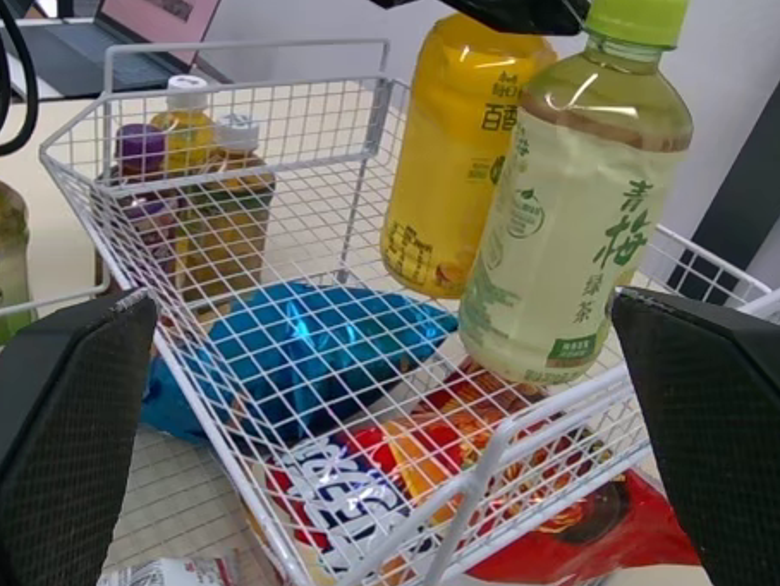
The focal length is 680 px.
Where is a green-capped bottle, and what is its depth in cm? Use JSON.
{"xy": [602, 136], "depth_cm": 22.3}
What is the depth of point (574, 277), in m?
0.252
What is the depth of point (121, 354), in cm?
8.6
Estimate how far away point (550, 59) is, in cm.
28.3
